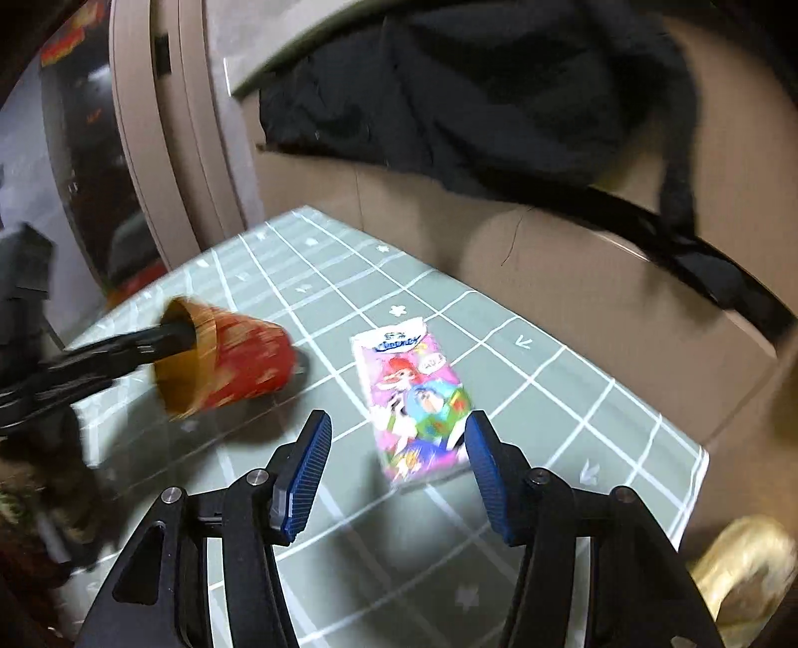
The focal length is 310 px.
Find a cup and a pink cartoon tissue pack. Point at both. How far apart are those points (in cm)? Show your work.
Cup: pixel (230, 364), depth ≈ 15.1 cm
Pink cartoon tissue pack: pixel (417, 399), depth ≈ 16.6 cm
Difference in the image plane ≈ 10.5 cm
Depth difference = 16.6 − 15.1 = 1.5 cm
Distance = √(difference in the image plane² + depth difference²) = √(10.5² + 1.5²) = 10.6 cm
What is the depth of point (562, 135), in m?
0.132
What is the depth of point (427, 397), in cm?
16.7
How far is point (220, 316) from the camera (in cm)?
15.6
